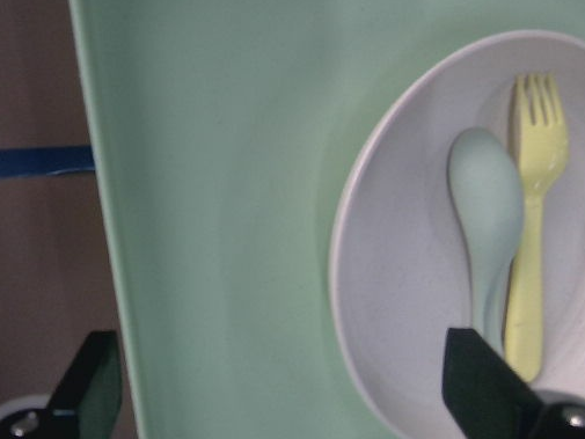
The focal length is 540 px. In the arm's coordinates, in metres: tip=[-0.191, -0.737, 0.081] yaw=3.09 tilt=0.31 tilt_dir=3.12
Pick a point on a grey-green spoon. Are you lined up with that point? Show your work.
Grey-green spoon: pixel (482, 173)
Spot straight below the gripper: (224, 280)
Error right in the picture: about 0.116 m
Error up in the picture: about 0.039 m
Picture right, in the arm's axes = (cos(yaw), sin(yaw)) = (cos(3.09), sin(3.09)) = (-0.999, 0.052)
Picture up, in the arm's axes = (-sin(yaw), cos(yaw)) = (-0.052, -0.999)
Move = error right * picture right + error up * picture up = 0.116 * (-0.999, 0.052) + 0.039 * (-0.052, -0.999) = (-0.118, -0.033) m
Goal = tip + move = (-0.191, -0.737) + (-0.118, -0.033) = (-0.309, -0.770) m
Distance to move = sqrt((-0.118)^2 + (-0.033)^2) = 0.123 m
Lined up (within 0.02 m)? 0.123 >= 0.02, so no
